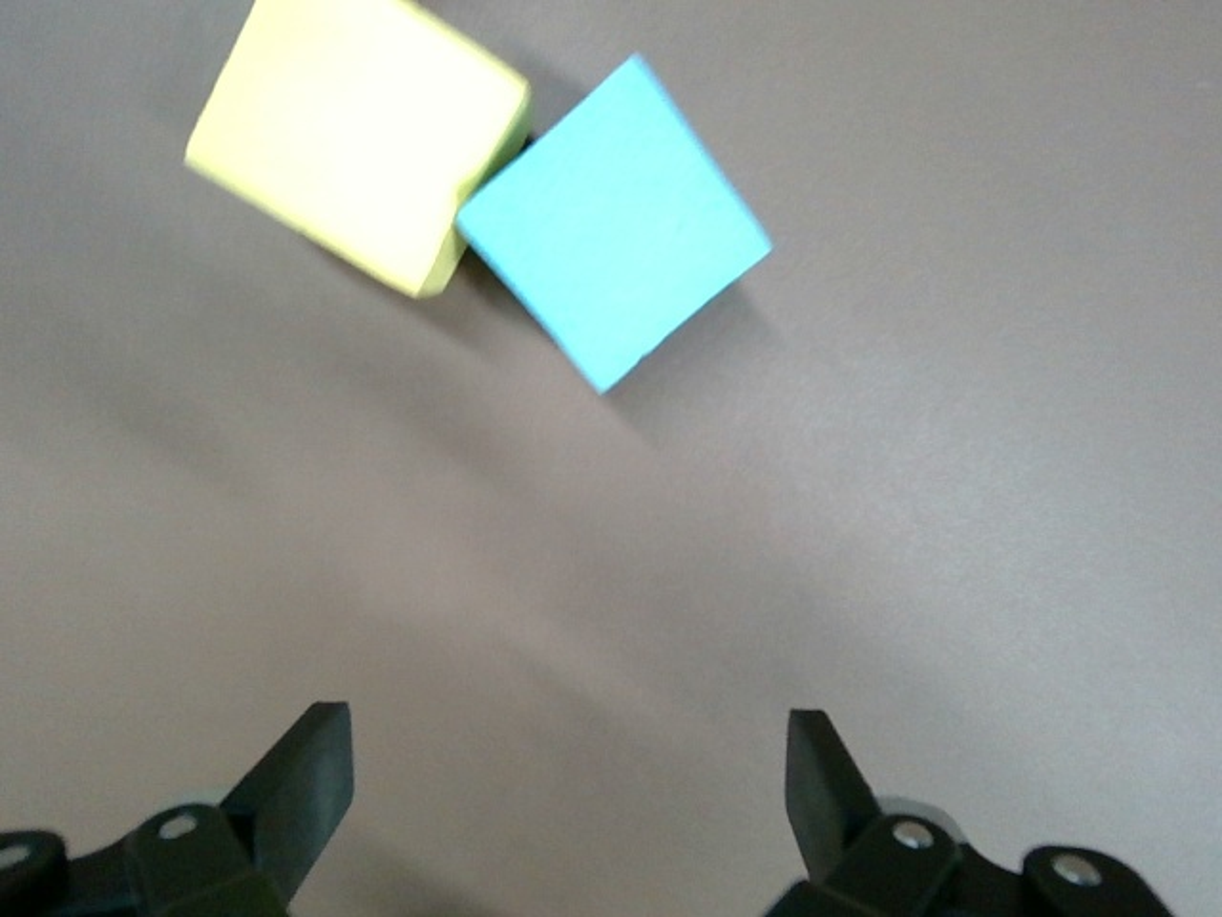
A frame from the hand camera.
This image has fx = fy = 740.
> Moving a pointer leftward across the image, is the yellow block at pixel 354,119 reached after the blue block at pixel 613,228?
yes
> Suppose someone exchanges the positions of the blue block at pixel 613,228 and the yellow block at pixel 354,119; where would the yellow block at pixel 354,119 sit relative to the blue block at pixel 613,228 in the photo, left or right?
right
